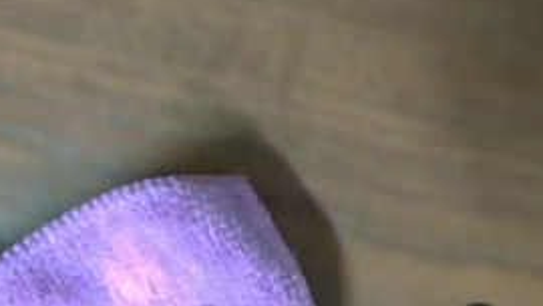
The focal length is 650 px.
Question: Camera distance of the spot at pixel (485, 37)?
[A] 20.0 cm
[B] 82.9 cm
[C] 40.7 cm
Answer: A

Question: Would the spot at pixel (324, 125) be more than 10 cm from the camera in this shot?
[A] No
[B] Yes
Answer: B

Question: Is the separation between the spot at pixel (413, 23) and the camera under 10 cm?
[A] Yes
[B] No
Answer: B

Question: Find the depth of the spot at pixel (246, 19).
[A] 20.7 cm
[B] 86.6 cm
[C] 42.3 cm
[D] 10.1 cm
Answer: A

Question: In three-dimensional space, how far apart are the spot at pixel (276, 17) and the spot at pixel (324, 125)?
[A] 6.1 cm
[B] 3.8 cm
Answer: B

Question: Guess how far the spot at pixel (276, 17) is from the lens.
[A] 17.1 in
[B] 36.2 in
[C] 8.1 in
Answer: C

